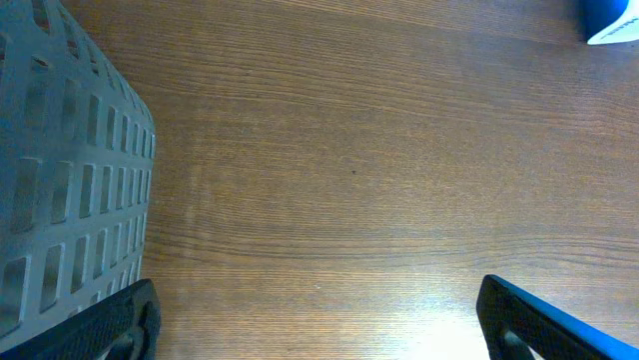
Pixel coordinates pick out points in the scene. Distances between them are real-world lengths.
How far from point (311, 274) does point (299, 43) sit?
0.247 meters

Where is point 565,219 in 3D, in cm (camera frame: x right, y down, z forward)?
(30.0, 4.7, 39.3)

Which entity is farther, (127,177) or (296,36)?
(296,36)

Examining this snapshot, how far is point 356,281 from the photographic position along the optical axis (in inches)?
13.87

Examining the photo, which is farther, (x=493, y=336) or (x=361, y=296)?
(x=361, y=296)

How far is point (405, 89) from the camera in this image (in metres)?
0.364

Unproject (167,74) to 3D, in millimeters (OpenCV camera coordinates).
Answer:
(-155, -107, 325)

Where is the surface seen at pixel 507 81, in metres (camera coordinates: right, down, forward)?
(0.223, -0.118, 0.383)

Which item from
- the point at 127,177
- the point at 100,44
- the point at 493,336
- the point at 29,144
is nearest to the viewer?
the point at 493,336

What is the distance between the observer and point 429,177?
367 millimetres

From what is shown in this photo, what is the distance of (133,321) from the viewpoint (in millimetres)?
84

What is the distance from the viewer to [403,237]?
1.184ft

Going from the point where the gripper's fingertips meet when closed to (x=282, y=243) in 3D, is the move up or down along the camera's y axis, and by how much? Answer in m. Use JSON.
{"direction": "down", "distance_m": 0.032}

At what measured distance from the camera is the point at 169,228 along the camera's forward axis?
32.4cm

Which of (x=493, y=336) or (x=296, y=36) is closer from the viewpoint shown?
(x=493, y=336)

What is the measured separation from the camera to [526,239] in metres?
0.384

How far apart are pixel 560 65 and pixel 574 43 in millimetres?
35

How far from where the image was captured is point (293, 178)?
0.343m

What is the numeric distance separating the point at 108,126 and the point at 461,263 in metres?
0.362

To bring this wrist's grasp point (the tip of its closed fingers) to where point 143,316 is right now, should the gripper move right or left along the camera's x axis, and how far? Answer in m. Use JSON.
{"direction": "left", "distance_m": 0.048}

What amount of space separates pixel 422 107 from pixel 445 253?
0.168 metres

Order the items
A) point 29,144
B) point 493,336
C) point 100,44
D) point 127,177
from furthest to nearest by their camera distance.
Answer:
1. point 100,44
2. point 127,177
3. point 29,144
4. point 493,336

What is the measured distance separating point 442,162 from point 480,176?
0.050 metres

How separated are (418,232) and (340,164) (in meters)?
0.117

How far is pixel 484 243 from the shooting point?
376 mm

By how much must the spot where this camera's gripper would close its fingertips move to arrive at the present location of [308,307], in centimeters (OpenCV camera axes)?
(-1.3, 10.0, 24.9)

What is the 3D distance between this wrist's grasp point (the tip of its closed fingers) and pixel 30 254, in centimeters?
11.3
